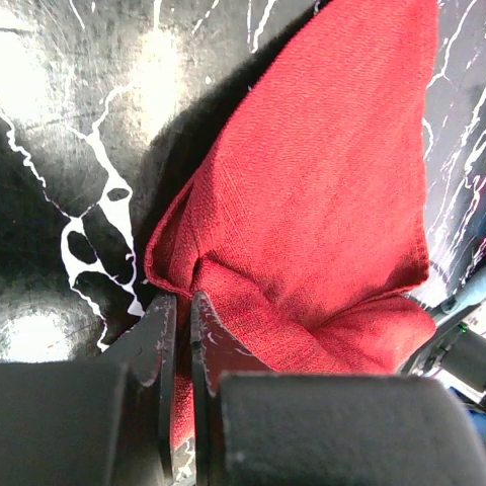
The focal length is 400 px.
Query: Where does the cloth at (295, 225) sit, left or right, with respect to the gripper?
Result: Right.
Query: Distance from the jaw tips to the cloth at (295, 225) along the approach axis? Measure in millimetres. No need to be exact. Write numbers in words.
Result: Forty-three millimetres.
